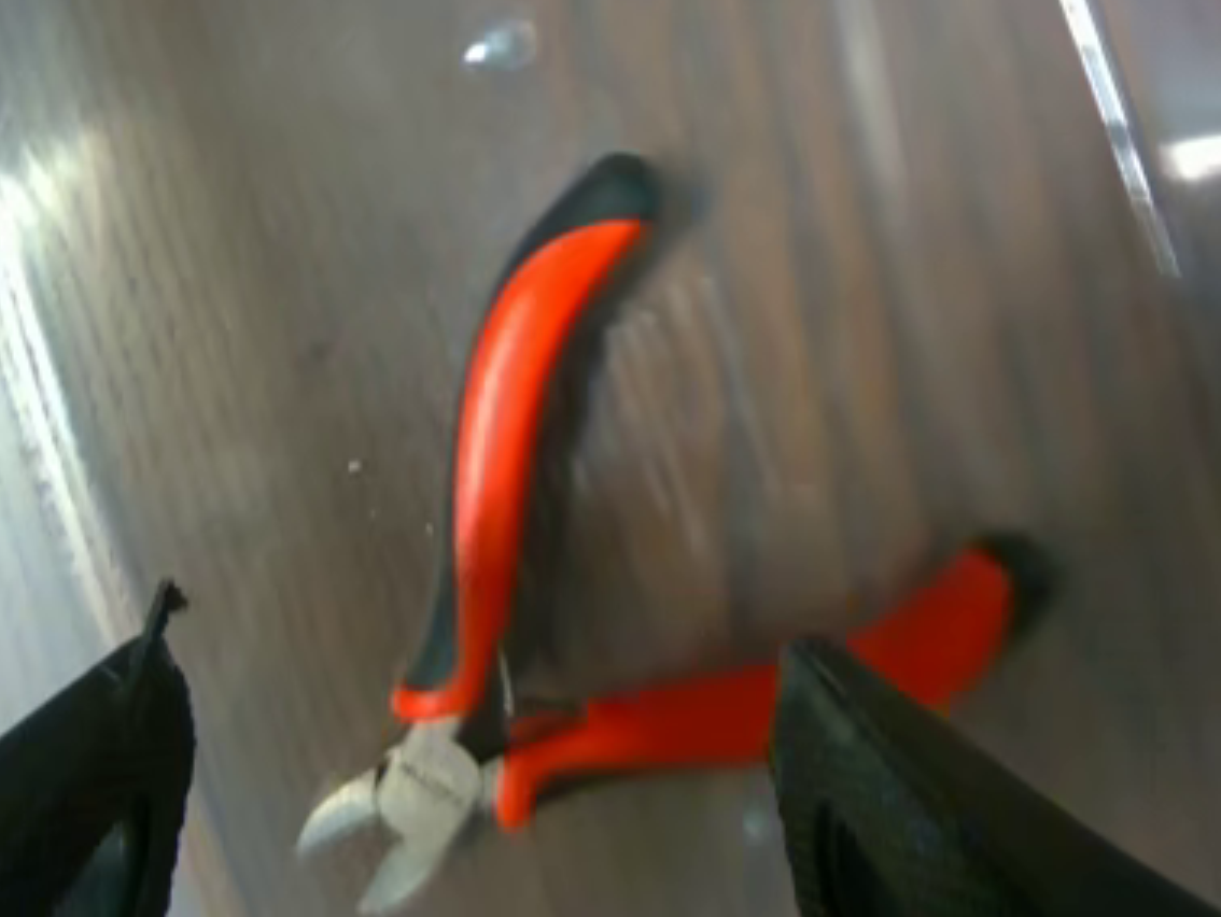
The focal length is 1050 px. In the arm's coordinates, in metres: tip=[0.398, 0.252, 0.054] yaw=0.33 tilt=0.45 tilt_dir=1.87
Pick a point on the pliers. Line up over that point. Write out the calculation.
Pliers: at (473, 763)
Spot straight below the gripper: (469, 593)
Gap right in the image ≈ 0.001 m
Gap up in the image ≈ -0.025 m
Image right, in the arm's axes = (cos(yaw), sin(yaw)) = (cos(0.33), sin(0.33)) = (0.946, 0.324)
Image up, in the arm's axes = (-sin(yaw), cos(yaw)) = (-0.324, 0.946)
Move = gap right × image right + gap up × image up = 0.001 × (0.946, 0.324) + (-0.025) × (-0.324, 0.946) = (0.009, -0.023) m
Target = tip + move = (0.398, 0.252) + (0.009, -0.023) = (0.407, 0.229) m
Distance to move = √(0.009² + (-0.023)²) = 0.025 m
Lined up before the move (within 0.02 m)? 0.025 ≥ 0.02, so no
